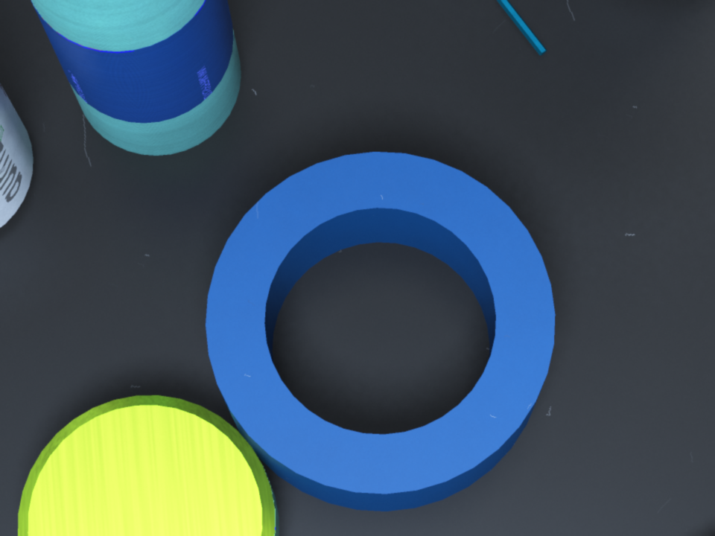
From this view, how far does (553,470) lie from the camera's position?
75.1 centimetres

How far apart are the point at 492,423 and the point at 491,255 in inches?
2.21

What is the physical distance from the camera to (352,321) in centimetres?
76.4

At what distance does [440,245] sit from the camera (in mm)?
748

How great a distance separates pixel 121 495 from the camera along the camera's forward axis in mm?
716

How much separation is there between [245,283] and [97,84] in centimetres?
8.1

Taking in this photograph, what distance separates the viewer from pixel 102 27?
64.5 cm

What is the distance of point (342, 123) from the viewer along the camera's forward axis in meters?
0.780

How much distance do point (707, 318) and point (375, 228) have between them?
121 mm

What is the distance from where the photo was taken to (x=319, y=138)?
779 millimetres

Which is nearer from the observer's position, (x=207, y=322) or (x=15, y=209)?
(x=207, y=322)

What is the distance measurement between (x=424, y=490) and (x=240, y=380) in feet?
0.229

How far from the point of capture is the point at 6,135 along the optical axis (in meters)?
0.721

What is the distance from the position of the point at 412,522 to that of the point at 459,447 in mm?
54

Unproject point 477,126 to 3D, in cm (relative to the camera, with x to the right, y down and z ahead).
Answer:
(4.3, -5.1, 78.0)

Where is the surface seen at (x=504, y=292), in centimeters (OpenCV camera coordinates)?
(4.8, 0.8, 71.6)

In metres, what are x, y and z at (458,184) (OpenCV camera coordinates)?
(0.034, -0.028, 0.725)

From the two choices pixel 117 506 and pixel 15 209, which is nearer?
pixel 117 506

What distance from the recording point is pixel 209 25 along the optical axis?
2.267 feet

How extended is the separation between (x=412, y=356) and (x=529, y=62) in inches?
4.56
